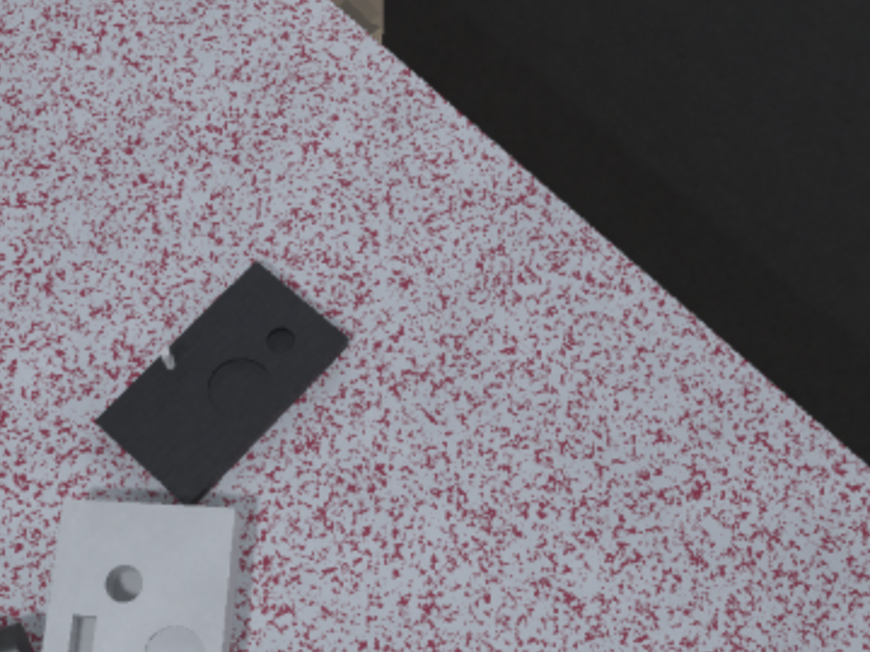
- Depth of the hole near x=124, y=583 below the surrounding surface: 1.9 cm
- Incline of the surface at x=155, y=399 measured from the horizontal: 0 deg
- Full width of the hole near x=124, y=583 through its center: 2.1 cm
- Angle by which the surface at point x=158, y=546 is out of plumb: 90 deg
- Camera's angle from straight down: 22 deg
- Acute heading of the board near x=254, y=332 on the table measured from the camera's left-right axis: 49 deg
